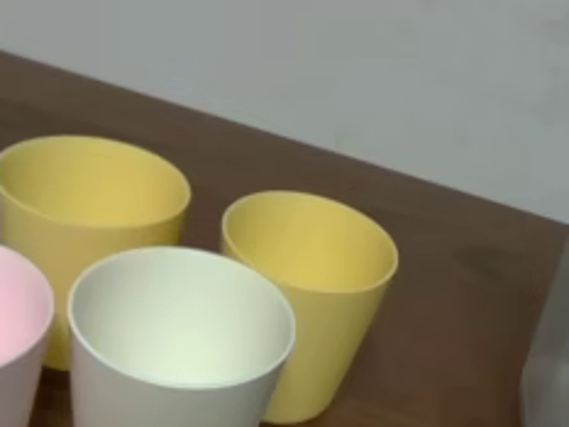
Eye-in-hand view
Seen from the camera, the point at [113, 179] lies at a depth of 366 millimetres.
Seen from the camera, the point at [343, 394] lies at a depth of 382 millimetres.
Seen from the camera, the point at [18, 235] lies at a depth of 319 millimetres.
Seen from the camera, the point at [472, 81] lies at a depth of 588 millimetres.
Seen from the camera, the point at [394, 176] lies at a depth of 628 millimetres.
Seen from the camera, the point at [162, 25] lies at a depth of 636 millimetres.
